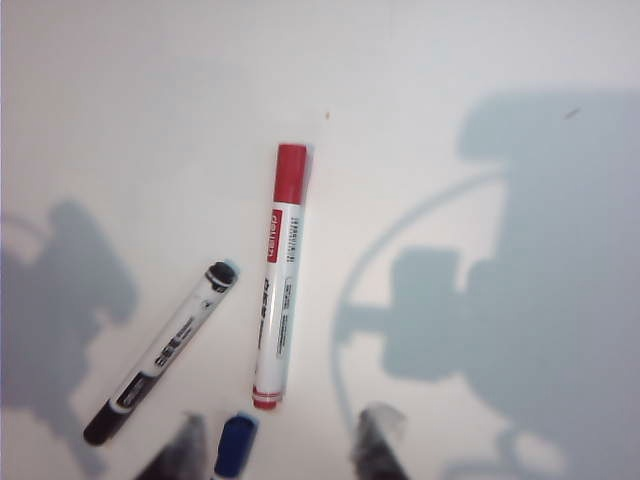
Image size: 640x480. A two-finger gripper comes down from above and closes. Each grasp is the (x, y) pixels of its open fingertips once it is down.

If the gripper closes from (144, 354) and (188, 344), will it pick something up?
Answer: No

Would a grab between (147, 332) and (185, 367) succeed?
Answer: Yes

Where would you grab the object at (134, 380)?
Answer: [[141, 333], [182, 377]]

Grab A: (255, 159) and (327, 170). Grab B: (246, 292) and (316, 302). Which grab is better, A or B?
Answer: B

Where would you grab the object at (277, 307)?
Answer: [[252, 272], [313, 282]]

